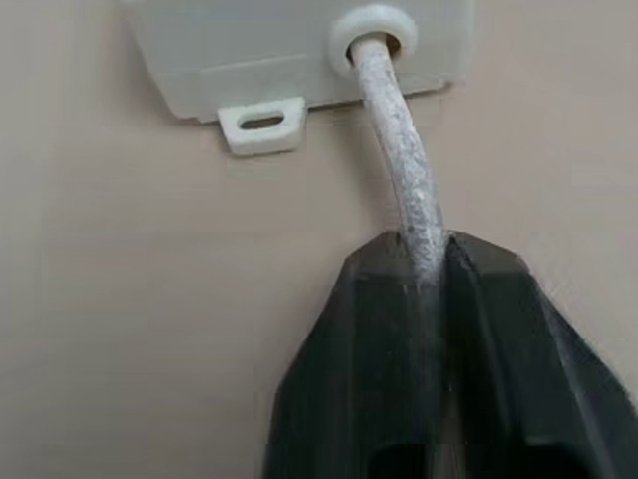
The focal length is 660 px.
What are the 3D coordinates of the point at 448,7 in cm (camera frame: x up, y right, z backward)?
(4.0, 2.2, -11.0)

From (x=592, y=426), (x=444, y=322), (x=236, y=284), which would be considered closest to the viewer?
(x=592, y=426)

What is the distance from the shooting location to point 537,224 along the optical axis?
0.374 feet

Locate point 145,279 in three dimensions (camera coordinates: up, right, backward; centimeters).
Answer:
(-0.7, -3.0, -11.8)

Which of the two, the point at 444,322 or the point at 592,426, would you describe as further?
the point at 444,322

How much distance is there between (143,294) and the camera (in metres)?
0.116

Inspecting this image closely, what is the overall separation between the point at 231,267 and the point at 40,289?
0.034 meters

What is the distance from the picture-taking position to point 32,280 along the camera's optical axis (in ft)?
0.397

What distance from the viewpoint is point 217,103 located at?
0.399 ft

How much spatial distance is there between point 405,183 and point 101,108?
0.245ft

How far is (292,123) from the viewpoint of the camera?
0.121 m

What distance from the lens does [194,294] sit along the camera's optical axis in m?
0.115

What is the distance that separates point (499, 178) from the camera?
120mm

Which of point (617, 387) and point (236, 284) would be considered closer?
point (617, 387)

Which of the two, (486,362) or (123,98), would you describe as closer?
(486,362)

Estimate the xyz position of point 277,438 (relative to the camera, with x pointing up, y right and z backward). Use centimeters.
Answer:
(-1.9, -0.4, -6.5)

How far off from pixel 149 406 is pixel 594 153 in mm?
90

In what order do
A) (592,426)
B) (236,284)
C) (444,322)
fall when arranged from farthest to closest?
(236,284)
(444,322)
(592,426)

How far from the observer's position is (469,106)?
0.424 feet

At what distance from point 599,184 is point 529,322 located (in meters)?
0.058

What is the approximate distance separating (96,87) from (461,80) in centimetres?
7.8

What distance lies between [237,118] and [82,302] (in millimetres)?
43

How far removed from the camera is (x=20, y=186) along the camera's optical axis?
133 millimetres
